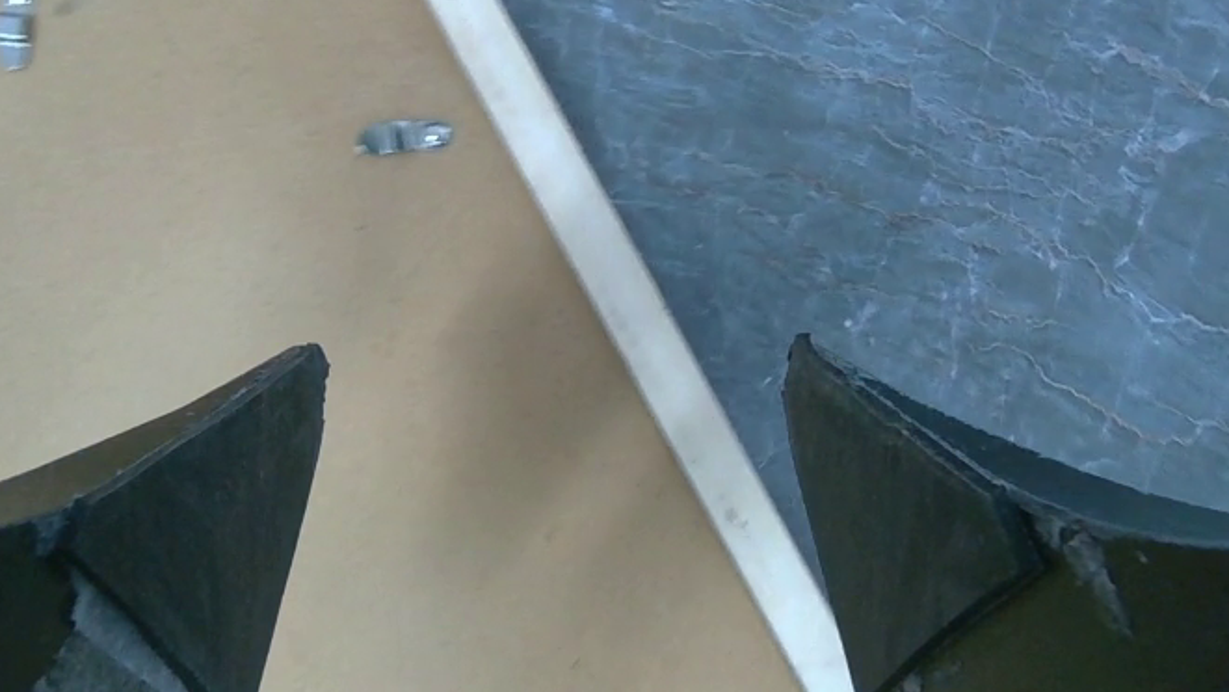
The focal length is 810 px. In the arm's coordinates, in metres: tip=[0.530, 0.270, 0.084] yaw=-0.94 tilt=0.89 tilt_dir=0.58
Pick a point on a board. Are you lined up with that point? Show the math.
Board: pixel (92, 222)
Going straight down, the gripper lands at: (540, 332)
Gap right in the image ~ -0.118 m
Gap up in the image ~ 0.030 m
Image right, in the arm's axes = (cos(yaw), sin(yaw)) = (cos(-0.94), sin(-0.94)) = (0.590, -0.808)
Image up, in the arm's axes = (-sin(yaw), cos(yaw)) = (0.808, 0.590)
Move = gap right * image right + gap up * image up = -0.118 * (0.590, -0.808) + 0.030 * (0.808, 0.590) = (-0.045, 0.113) m
Goal = tip + move = (0.530, 0.270) + (-0.045, 0.113) = (0.485, 0.383) m
Distance to move = sqrt((-0.045)**2 + 0.113**2) = 0.122 m
Lined up (within 0.02 m)? 0.122 >= 0.02, so no
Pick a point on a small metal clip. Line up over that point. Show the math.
Small metal clip: pixel (15, 17)
Going straight down, the gripper lands at: (540, 332)
Gap right in the image ~ -0.136 m
Gap up in the image ~ 0.083 m
Image right, in the arm's axes = (cos(yaw), sin(yaw)) = (cos(-0.94), sin(-0.94)) = (0.590, -0.808)
Image up, in the arm's axes = (-sin(yaw), cos(yaw)) = (0.808, 0.590)
Move = gap right * image right + gap up * image up = -0.136 * (0.590, -0.808) + 0.083 * (0.808, 0.590) = (-0.013, 0.159) m
Goal = tip + move = (0.530, 0.270) + (-0.013, 0.159) = (0.517, 0.429) m
Distance to move = sqrt((-0.013)**2 + 0.159**2) = 0.160 m
Lined up already (within 0.02 m)? 0.160 >= 0.02, so no
